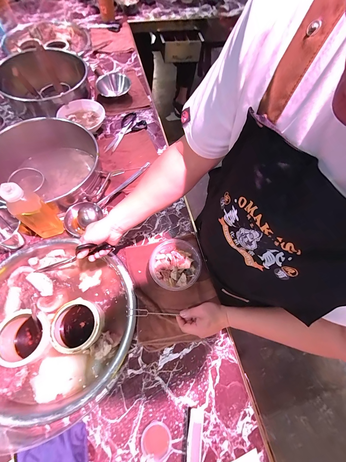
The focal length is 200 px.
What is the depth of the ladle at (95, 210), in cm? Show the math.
Opposite edges: (67, 231), (149, 162)
Real span across the view: about 35.8 cm
Span in the image = sqrt((149 - 67)^2 + (231 - 162)^2) = 107 px
Distance = focal length * real span / span in the image = 200 * 35.8 / 107 = 66.9 cm
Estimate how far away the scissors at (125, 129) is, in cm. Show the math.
Opposite edges: (105, 150), (145, 120)
Real span across the view: about 20.4 cm
Span in the image = sqrt((145 - 105)^2 + (150 - 120)^2) = 50 px
Distance = focal length * real span / span in the image = 200 * 20.4 / 50 = 81.6 cm
